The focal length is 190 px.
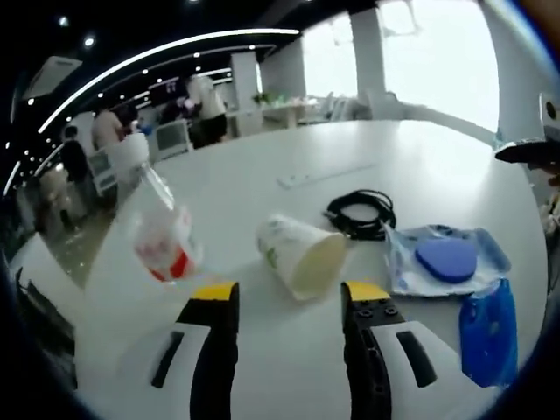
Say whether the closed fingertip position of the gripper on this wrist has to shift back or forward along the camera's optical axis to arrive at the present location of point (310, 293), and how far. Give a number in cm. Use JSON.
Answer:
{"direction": "forward", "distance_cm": 4.5}

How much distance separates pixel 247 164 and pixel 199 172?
0.479 feet

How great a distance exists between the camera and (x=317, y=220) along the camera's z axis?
27.2 centimetres

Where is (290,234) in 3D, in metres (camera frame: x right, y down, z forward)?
(0.003, 0.027, 0.164)

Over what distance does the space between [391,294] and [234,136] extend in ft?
9.94

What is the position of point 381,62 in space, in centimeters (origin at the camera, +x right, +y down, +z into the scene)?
(137.8, -210.5, 188.2)

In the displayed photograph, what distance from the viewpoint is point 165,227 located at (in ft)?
0.35

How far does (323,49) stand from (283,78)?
1769 millimetres

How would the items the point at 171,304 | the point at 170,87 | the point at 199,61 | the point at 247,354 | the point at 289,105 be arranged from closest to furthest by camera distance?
the point at 247,354, the point at 171,304, the point at 170,87, the point at 289,105, the point at 199,61

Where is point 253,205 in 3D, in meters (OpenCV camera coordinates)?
(-0.061, 0.000, 0.322)

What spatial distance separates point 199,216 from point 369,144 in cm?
57.5

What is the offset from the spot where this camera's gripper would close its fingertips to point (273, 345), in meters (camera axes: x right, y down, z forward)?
(-0.010, 0.072, 0.004)

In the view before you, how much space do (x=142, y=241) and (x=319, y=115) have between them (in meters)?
2.74

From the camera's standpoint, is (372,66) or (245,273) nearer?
(245,273)

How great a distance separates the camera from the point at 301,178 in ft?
1.29

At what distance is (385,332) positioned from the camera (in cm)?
5.3

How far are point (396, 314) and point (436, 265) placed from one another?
153 millimetres

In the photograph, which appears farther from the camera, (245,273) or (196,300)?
(245,273)

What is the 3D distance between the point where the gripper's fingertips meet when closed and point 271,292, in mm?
68

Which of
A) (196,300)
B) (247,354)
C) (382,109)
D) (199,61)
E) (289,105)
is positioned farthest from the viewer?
(199,61)

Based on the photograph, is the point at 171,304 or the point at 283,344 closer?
the point at 283,344

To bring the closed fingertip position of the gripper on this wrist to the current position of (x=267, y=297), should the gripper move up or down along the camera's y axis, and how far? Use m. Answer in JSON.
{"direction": "down", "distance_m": 0.044}

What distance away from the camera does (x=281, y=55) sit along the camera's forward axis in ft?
13.00

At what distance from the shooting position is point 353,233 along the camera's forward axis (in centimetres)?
22.7

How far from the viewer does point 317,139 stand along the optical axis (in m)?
0.67

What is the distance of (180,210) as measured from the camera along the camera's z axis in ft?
0.41

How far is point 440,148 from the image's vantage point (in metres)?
0.58
